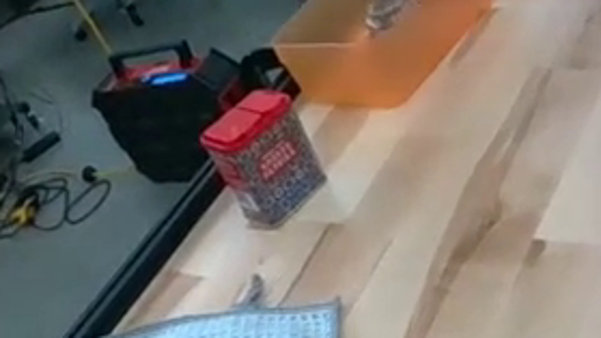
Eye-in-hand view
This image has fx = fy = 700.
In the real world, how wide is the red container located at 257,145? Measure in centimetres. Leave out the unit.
6.9
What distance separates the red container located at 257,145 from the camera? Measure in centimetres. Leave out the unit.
51.3
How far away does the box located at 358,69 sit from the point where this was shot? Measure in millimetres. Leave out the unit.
582
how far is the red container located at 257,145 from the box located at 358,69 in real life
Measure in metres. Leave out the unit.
0.136
